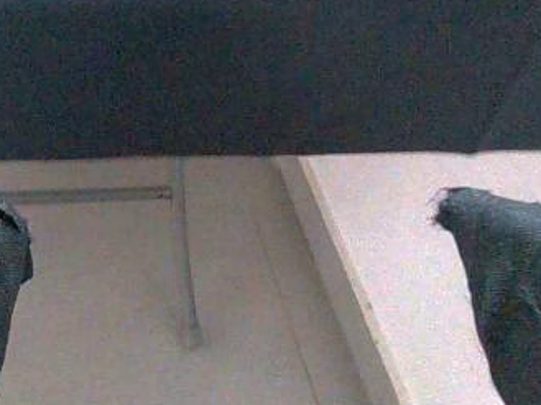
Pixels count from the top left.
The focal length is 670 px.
Q1. From this vantage point, how far off is the spot at (477, 201)? Use a full sentence.
A1. The camera is separated from the spot at (477, 201) by 10.2 centimetres.

Q2. What's the range from the camera to the spot at (64, 7)? Use a full sentence.
A2. The image puts the spot at (64, 7) at a depth of 23.5 centimetres.

Q3. I'm trying to figure out if the spot at (22, 224) or the spot at (356, 295) is closer to the camera. Which? Use a full sentence.
A3. Looking at the spot at (22, 224) and the spot at (356, 295), what sits nearer the lens is the spot at (22, 224).

Q4. What is the Euclidean distance between the spot at (500, 18) and the spot at (191, 331)? Use a full sentence.
A4. The real-world distance between the spot at (500, 18) and the spot at (191, 331) is approximately 74.1 centimetres.

Q5. Camera distance of the spot at (500, 18)? Use a full sentence.
A5. The depth of the spot at (500, 18) is 29.0 centimetres.

